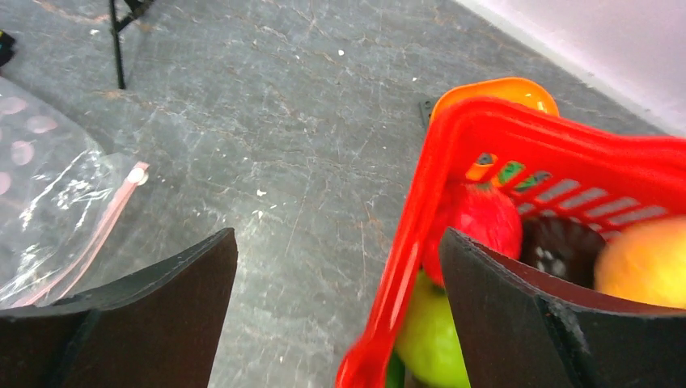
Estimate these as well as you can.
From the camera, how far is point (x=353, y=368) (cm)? 14.4 cm.
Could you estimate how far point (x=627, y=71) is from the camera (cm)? 41.2 cm.
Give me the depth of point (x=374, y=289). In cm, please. 38.4 cm.
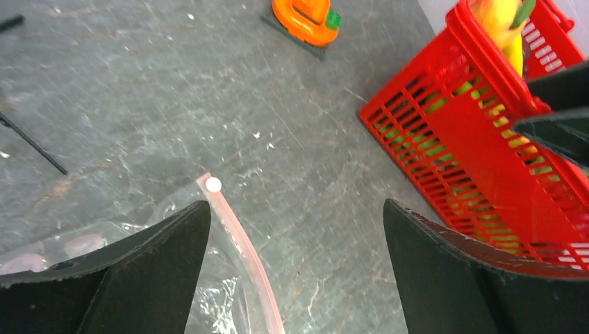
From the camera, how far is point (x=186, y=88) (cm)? 40.0 cm.
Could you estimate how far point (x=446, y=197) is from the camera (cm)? 48.1 cm.
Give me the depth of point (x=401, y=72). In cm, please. 41.9 cm.
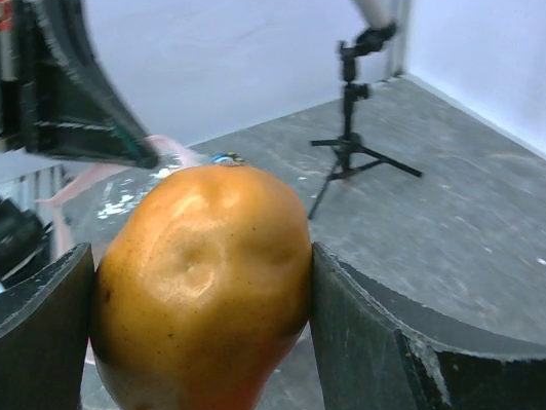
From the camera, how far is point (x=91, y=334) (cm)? 12.3 cm.
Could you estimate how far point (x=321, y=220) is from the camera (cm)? 64.4 cm.
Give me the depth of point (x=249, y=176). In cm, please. 12.9 cm.
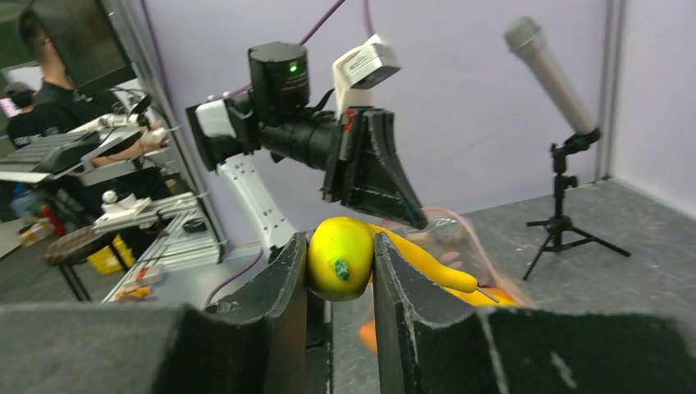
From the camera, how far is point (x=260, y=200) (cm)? 63.0 cm.
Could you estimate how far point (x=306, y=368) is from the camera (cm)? 55.6 cm.
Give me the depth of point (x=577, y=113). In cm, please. 54.5 cm.
